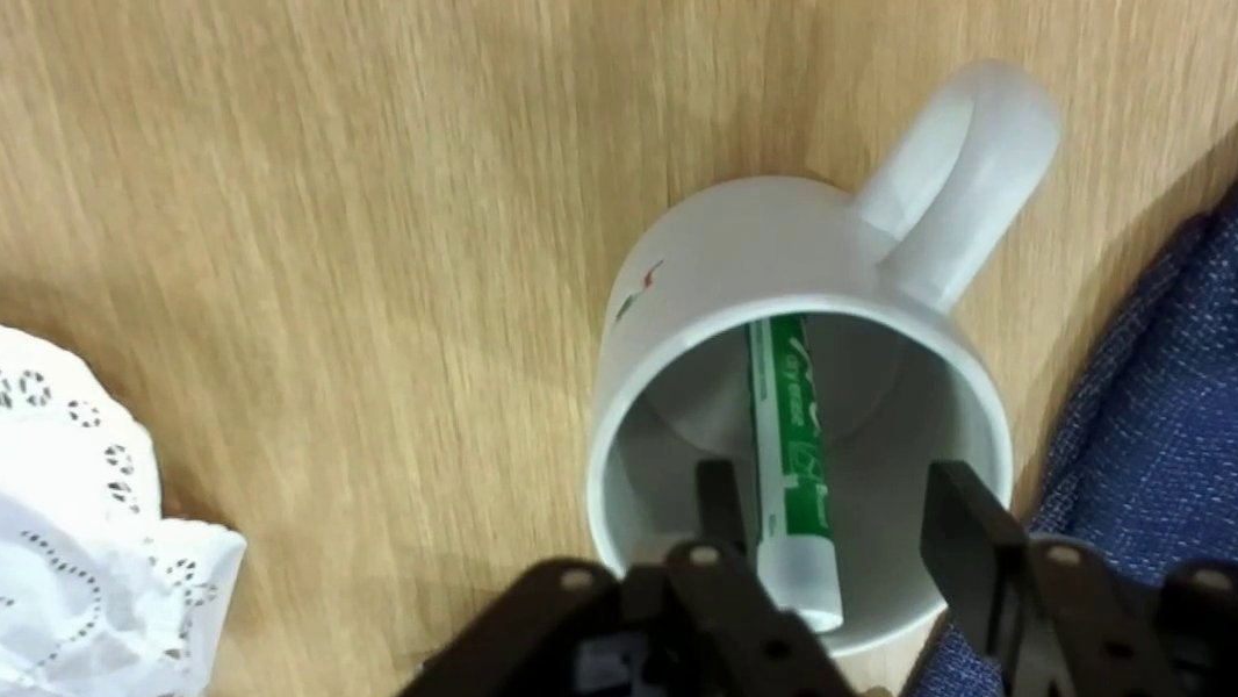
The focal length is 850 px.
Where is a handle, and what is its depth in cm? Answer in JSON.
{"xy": [948, 189], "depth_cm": 16.7}
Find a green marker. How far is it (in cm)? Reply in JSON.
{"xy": [792, 553], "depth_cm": 16.5}
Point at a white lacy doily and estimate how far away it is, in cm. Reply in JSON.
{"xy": [76, 584], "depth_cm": 28.8}
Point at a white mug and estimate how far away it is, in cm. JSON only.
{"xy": [772, 245], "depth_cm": 17.8}
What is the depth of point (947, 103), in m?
0.180
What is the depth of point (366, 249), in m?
0.250
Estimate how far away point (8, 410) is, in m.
0.270
